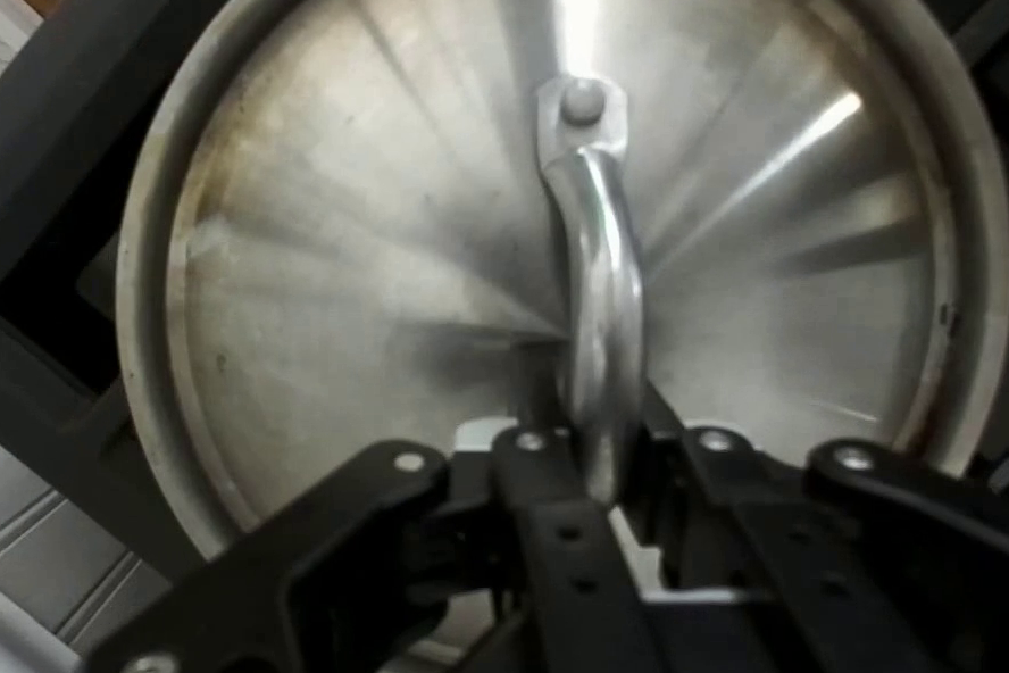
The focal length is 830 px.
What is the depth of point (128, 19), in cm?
21.1
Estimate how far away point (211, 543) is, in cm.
19.1
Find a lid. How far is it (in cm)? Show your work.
Position in the image: (341, 296)
Edge pixels: (123, 249), (983, 119)
Span in the image = √((983 − 123)² + (249 − 119)²) = 870 px
Actual span ≈ 18.5 cm
Distance = focal length × actual span ÷ span in the image = 830 × 18.5 ÷ 870 = 17.6 cm
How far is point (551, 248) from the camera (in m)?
0.17
